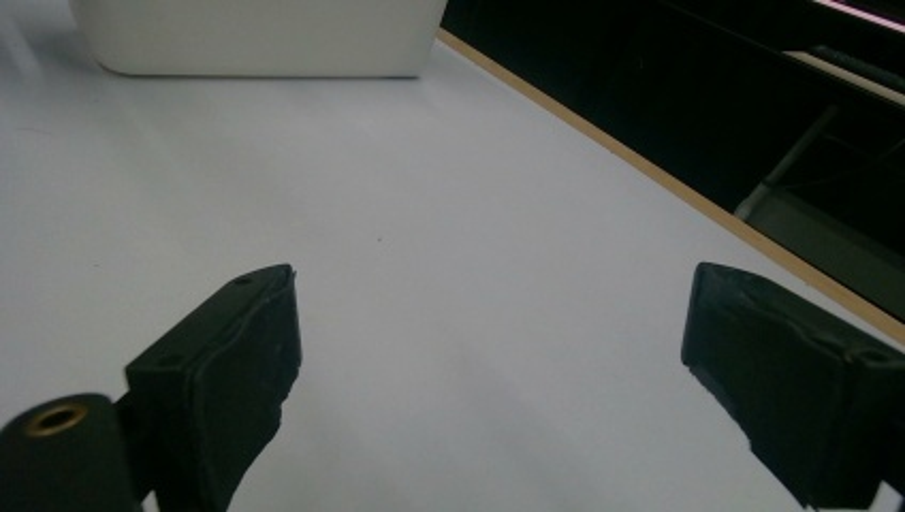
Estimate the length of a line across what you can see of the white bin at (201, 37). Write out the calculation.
Actual size ≈ 25.5 cm
Edge pixels: (88, 38), (432, 38)
Apparent size = 432 − 88 = 344 px
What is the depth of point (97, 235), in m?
0.202
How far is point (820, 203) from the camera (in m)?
1.463
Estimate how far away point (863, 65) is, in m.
1.164
